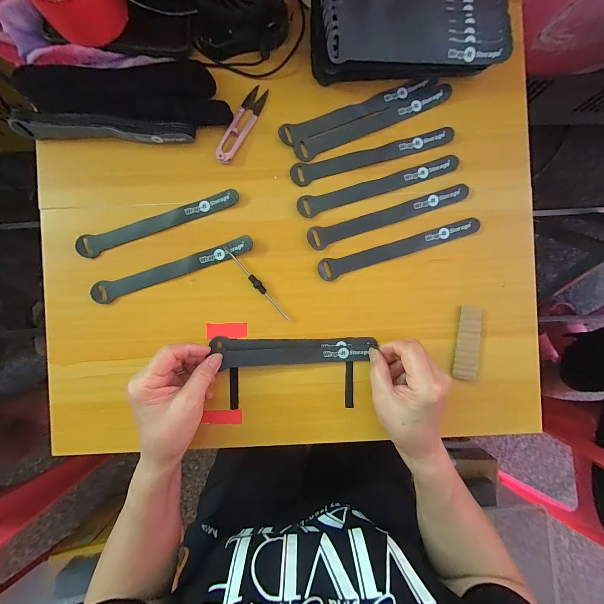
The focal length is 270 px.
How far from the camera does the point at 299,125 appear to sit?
324 millimetres

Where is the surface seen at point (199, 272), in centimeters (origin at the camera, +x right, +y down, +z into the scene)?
(-12.4, -3.6, 32.5)

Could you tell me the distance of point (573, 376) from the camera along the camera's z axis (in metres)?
0.653

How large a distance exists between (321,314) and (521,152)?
31.1 cm

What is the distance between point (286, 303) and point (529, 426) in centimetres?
33.2

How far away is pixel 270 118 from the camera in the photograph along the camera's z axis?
324 millimetres

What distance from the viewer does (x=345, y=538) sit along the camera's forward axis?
28.5cm

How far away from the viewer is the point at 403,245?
12.81 inches

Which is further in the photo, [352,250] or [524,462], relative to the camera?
[524,462]

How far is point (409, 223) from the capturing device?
12.77 inches

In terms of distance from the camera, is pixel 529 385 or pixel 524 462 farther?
pixel 524 462

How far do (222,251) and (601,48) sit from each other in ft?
2.328

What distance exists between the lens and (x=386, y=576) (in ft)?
0.799

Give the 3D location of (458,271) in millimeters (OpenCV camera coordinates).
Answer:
(189, -37, 327)

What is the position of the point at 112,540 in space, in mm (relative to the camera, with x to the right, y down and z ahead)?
(-200, 252, 285)

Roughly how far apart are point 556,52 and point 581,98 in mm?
362

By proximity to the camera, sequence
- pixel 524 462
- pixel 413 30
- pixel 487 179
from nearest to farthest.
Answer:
pixel 413 30 → pixel 487 179 → pixel 524 462

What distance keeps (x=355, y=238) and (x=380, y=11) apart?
0.751 feet

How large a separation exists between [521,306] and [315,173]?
297 millimetres

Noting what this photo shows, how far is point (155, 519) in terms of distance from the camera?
0.280 meters

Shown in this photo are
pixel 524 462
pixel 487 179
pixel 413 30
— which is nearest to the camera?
pixel 413 30

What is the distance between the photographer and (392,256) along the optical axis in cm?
32.7

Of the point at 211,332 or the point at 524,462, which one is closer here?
the point at 211,332
